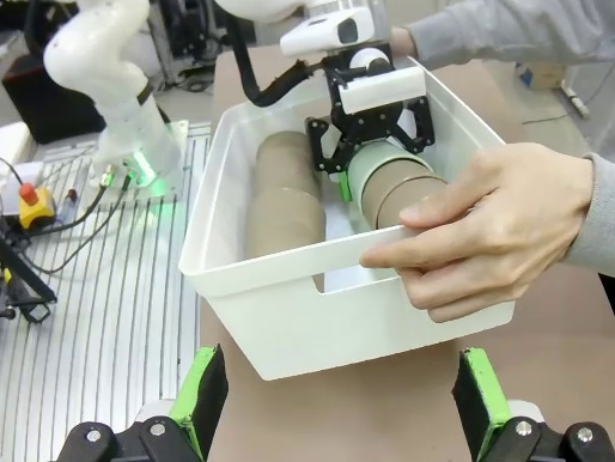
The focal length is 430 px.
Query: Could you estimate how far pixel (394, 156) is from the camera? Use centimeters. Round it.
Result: 42 centimeters
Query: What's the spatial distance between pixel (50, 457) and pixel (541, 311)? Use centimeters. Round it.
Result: 82 centimeters
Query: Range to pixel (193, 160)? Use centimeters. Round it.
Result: 94 centimeters
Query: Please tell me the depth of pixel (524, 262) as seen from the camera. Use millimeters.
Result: 214 millimeters
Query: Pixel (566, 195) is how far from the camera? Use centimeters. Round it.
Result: 21 centimeters
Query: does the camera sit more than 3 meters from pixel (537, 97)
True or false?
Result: false
